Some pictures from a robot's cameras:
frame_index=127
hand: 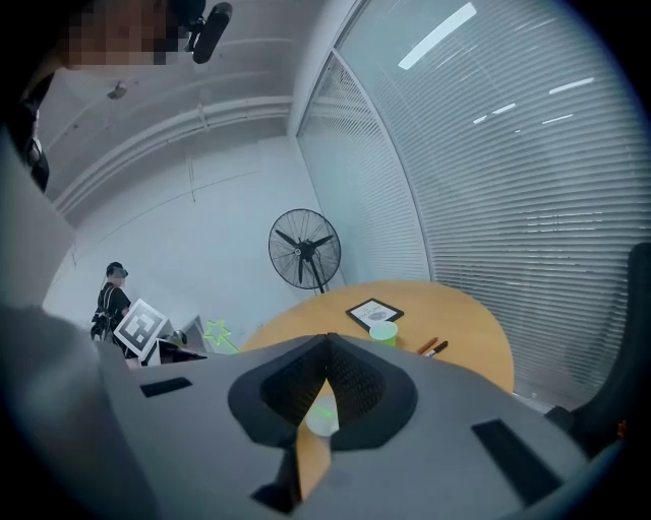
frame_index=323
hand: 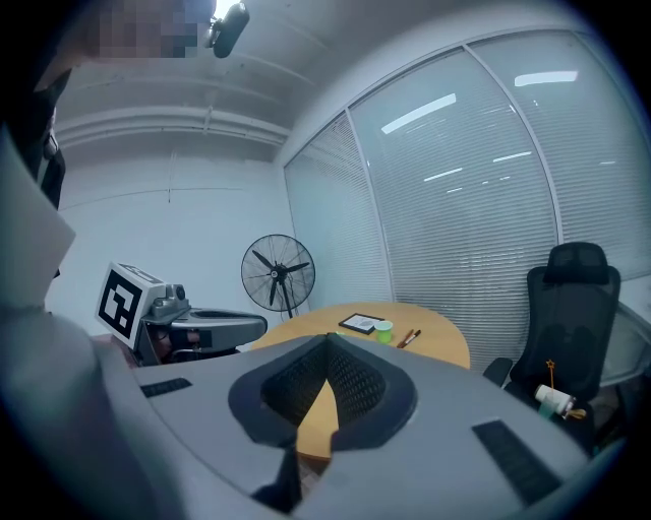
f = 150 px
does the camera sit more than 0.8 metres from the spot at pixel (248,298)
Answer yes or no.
yes

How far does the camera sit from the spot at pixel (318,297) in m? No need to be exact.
1.7 metres

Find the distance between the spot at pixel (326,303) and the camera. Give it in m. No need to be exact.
1.6 metres

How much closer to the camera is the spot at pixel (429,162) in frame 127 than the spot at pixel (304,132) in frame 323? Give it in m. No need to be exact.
0.9 metres

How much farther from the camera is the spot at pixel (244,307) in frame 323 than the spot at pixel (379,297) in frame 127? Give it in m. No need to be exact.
0.8 metres

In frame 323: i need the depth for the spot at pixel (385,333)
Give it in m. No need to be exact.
0.6 metres

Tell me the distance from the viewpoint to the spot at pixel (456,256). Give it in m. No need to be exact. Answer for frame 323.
0.7 metres

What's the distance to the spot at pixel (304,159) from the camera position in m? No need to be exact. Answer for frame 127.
1.6 metres

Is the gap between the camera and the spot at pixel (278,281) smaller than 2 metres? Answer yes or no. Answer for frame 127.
yes

